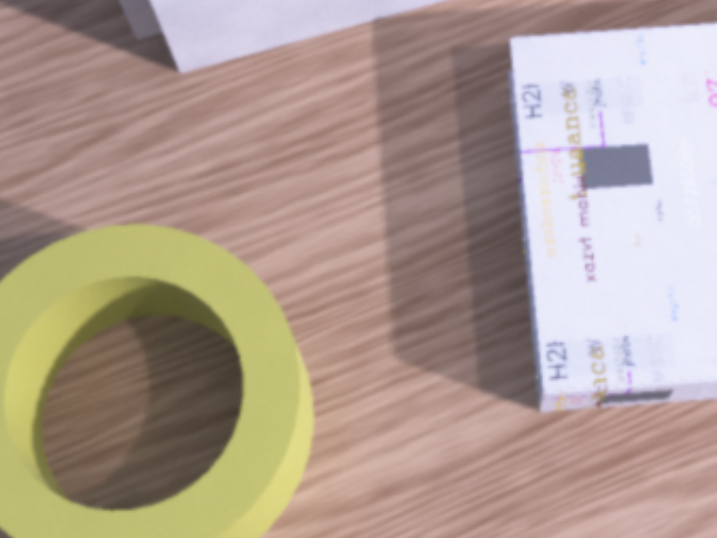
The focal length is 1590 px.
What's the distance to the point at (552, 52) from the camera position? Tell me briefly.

0.558 m or so.

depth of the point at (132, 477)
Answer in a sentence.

The point at (132, 477) sits about 0.554 m away.

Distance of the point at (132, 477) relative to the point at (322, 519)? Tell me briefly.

~0.067 m

